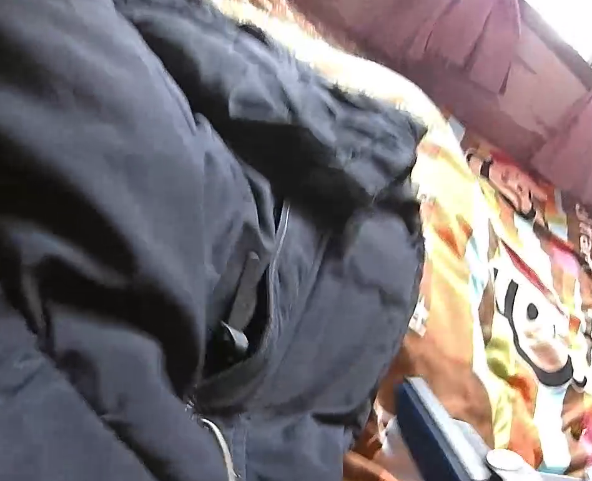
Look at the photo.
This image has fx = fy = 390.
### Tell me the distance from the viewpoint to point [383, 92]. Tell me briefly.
611 mm from the camera.

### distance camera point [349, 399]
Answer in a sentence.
Its depth is about 206 mm.

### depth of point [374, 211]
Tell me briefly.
Roughly 285 mm from the viewpoint.

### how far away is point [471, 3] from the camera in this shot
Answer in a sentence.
Its depth is about 926 mm.

